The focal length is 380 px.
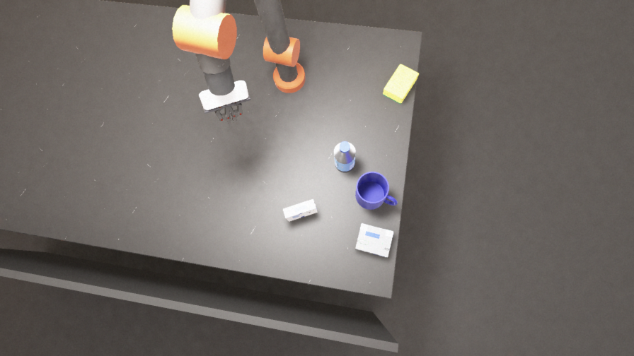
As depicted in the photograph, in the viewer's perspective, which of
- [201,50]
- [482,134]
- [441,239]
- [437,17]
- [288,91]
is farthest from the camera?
[437,17]

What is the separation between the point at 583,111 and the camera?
1899mm

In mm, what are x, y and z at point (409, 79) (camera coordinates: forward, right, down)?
(1185, 290, -310)

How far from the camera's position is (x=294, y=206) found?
3.534 feet

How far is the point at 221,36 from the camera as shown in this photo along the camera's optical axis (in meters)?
0.66

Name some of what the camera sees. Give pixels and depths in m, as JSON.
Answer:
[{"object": "sponge", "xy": [400, 83], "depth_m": 1.183}, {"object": "mug", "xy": [373, 191], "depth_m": 1.139}, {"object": "box", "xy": [300, 210], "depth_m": 1.073}]

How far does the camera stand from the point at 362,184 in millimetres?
1147

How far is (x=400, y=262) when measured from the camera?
1.78 m

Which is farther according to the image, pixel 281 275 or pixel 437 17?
pixel 437 17

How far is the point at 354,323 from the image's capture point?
115.8 centimetres

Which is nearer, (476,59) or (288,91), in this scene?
(288,91)

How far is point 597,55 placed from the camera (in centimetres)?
197.1

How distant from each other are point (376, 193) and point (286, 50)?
19.33 inches

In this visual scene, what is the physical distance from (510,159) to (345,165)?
116.7cm

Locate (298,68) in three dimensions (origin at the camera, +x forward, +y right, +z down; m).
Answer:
(1.230, -0.061, -0.359)

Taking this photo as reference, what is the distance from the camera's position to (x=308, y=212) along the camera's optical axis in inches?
43.56

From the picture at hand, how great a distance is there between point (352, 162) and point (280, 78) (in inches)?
14.87

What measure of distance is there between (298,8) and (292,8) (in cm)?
3.3
